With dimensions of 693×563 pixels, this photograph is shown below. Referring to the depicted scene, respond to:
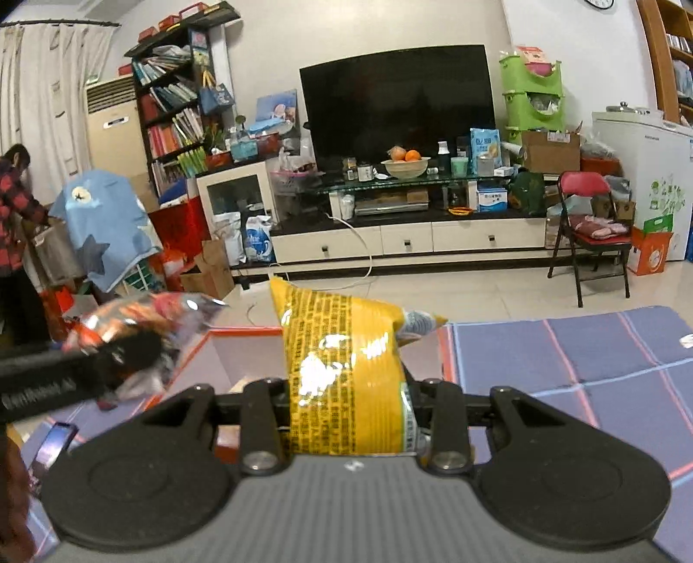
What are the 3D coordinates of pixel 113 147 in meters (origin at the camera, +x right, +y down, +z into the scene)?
(-1.753, -1.012, 1.654)

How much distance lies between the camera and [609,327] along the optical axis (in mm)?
394

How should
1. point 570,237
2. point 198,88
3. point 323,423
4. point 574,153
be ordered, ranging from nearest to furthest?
1. point 323,423
2. point 570,237
3. point 574,153
4. point 198,88

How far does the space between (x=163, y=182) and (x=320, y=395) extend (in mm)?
2481

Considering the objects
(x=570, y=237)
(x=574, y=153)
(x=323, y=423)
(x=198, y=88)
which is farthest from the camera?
(x=198, y=88)

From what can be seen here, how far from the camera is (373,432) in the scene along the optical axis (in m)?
0.082

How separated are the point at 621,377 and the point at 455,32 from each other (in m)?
2.097

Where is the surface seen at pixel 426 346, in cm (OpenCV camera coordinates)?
(7.5, 6.3, 34.2)

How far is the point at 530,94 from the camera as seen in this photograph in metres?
1.347

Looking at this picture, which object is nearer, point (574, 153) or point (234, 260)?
point (574, 153)

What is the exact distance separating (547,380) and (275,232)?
1.524 metres

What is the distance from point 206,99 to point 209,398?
2.197 meters

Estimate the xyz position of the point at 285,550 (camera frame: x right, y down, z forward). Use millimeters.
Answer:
(-11, 41, 37)

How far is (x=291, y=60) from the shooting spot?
1739 mm

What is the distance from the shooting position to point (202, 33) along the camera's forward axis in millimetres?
1509

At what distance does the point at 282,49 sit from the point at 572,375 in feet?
7.669

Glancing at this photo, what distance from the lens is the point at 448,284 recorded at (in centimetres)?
143.5

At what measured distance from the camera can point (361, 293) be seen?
1477mm

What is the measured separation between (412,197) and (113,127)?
215.3 cm

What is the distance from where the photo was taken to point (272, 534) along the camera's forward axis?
3.9 centimetres

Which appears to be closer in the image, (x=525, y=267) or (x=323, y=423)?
(x=323, y=423)

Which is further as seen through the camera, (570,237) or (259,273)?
(259,273)

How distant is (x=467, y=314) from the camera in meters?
1.220
